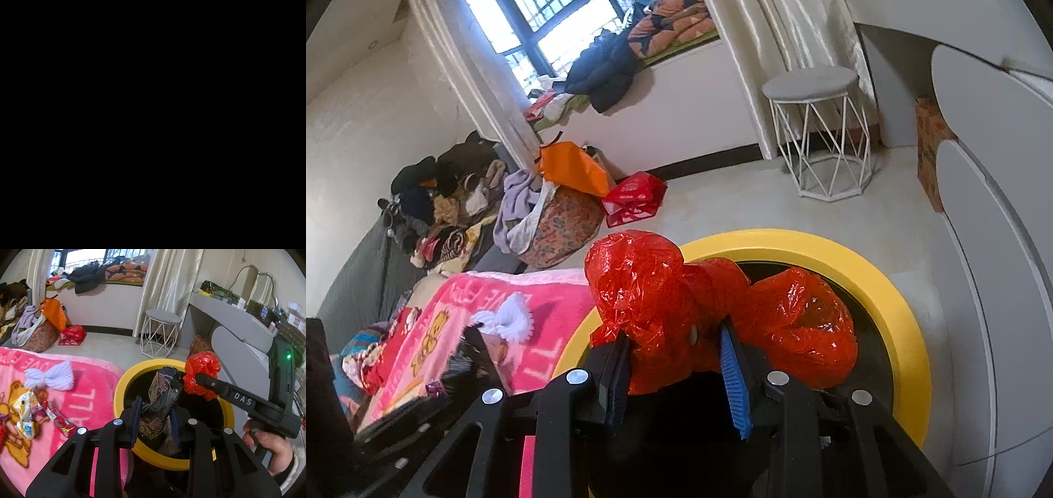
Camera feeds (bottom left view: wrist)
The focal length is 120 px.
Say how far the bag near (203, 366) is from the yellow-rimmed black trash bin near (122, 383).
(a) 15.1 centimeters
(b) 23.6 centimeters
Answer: (a) 15.1 centimeters
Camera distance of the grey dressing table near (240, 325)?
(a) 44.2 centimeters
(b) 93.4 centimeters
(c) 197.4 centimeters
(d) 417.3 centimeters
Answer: (a) 44.2 centimeters
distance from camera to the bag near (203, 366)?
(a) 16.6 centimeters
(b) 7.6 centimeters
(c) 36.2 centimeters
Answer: (a) 16.6 centimeters
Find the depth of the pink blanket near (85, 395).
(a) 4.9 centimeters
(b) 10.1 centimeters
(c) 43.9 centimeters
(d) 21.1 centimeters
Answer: (d) 21.1 centimeters
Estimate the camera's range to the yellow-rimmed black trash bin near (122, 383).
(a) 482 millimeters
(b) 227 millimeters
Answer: (b) 227 millimeters
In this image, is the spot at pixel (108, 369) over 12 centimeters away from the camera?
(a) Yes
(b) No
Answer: (a) Yes
